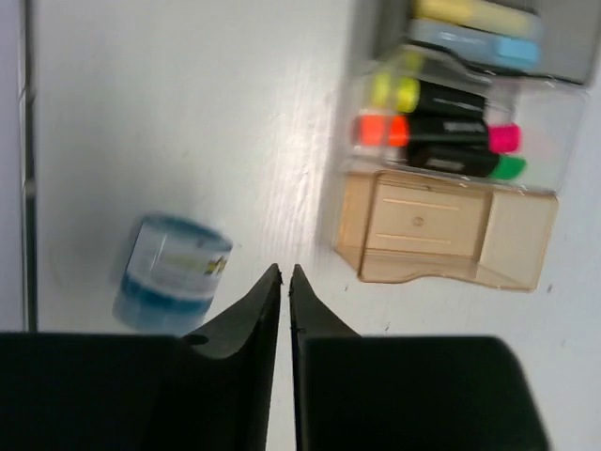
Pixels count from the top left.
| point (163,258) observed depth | 229 millimetres |
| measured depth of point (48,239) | 267 millimetres |
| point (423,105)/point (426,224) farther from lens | Point (426,224) |
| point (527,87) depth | 324 millimetres |
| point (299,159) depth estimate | 299 millimetres |
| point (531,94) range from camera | 336 millimetres |
